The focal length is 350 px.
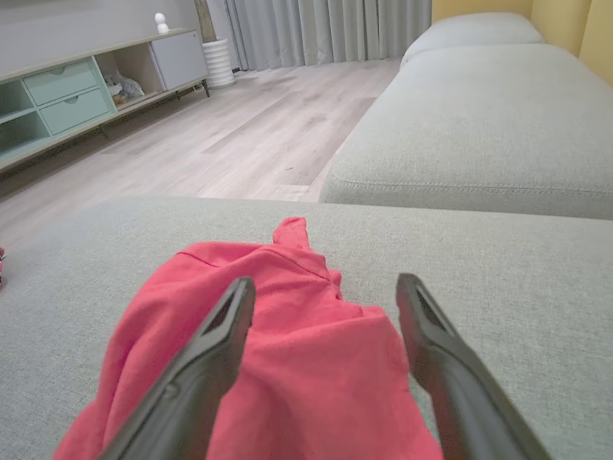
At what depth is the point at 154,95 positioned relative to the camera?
101.56 inches

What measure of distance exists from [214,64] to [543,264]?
3.465m

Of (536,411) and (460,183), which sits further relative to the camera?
(460,183)

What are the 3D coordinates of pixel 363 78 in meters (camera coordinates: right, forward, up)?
(0.445, 2.818, 1.179)

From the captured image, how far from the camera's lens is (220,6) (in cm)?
371.2

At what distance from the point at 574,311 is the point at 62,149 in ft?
9.261

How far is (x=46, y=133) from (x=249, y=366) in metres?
2.325

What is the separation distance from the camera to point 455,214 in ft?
1.269

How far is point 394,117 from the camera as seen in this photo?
2.347 ft

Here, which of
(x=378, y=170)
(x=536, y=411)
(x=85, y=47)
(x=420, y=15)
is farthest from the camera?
(x=420, y=15)

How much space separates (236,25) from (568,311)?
4.242 meters

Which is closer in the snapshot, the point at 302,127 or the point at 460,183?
the point at 460,183

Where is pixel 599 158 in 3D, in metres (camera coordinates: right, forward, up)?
(0.407, 0.470, 0.100)

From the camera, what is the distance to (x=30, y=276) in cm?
40.0

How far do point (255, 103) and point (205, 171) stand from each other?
3.806 feet

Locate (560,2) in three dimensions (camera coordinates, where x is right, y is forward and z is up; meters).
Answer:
(1.041, 1.428, 0.937)

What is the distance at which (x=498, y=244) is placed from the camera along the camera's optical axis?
0.310 metres

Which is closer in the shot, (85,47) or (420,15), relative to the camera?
(85,47)

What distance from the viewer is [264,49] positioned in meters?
3.797

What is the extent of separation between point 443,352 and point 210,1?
4.266m

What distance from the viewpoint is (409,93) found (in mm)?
853

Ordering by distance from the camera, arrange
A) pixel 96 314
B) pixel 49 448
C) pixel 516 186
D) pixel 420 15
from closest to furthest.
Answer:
1. pixel 49 448
2. pixel 96 314
3. pixel 516 186
4. pixel 420 15

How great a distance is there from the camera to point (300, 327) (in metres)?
0.158
